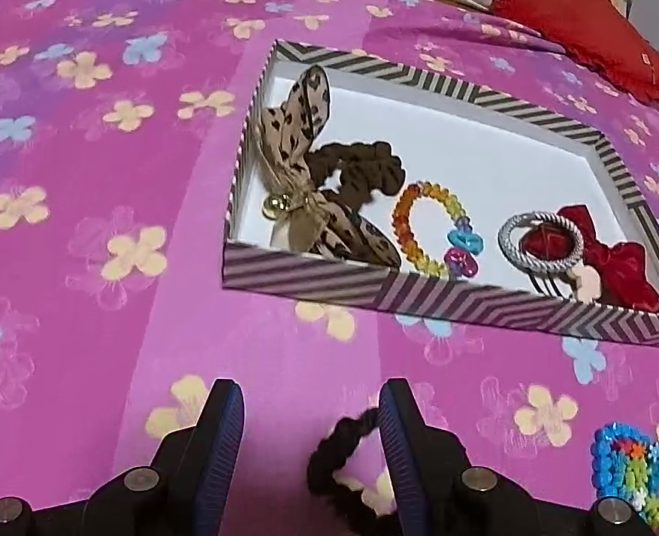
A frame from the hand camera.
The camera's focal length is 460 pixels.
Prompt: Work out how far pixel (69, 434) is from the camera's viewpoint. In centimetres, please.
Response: ~16.7 centimetres

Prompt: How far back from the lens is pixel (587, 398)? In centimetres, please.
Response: ~23.7 centimetres

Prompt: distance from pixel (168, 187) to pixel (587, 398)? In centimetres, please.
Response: ~28.4 centimetres

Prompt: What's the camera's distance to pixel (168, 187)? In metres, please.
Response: ~0.267 metres

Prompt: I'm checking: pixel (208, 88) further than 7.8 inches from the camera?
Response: yes

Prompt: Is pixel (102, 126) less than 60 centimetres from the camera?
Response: yes

